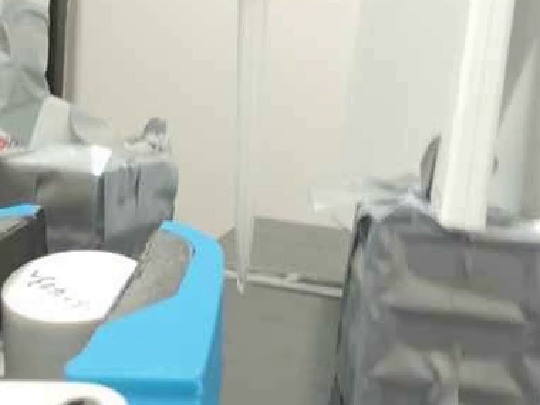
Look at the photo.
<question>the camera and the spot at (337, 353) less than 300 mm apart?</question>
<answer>No</answer>
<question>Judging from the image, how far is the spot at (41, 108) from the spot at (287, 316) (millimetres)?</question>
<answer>Roughly 223 mm.</answer>
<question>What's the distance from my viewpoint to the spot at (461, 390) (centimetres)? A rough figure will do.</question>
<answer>Approximately 30 cm.</answer>
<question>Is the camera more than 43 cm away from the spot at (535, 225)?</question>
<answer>No</answer>
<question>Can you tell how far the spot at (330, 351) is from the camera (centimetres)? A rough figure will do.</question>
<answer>The camera is 41 cm from the spot at (330, 351).</answer>
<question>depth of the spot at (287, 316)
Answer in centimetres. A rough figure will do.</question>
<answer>Looks like 46 cm.</answer>
